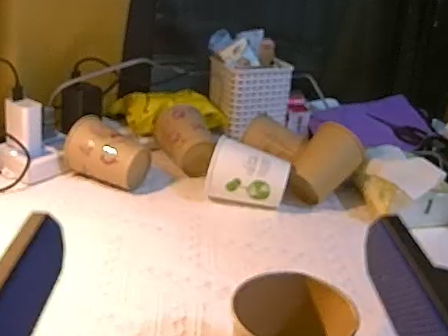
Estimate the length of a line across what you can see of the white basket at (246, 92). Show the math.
Physical size ≈ 11.3 cm
Edges: (210, 97), (287, 100)
Size in the image = √((287 − 210)² + (100 − 97)²) = 77 px
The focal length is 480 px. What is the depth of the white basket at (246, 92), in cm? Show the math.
Distance = focal length × physical size ÷ size in the image = 480 × 11.3 ÷ 77 = 70.4 cm
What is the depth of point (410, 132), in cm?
68.2
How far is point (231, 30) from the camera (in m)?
0.850
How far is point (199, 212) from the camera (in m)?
0.499
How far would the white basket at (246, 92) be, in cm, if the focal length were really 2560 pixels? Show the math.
Distance = focal length × physical size ÷ size in the image = 2560 × 11.3 ÷ 77 = 375.7 cm
